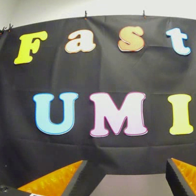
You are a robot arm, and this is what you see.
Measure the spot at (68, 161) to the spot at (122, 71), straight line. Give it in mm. 761 mm
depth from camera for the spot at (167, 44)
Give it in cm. 104.9 cm
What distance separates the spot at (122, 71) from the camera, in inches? 41.4 in
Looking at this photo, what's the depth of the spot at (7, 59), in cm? 118.8 cm
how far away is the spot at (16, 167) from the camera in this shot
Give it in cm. 95.6 cm
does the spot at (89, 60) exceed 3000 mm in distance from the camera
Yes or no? no
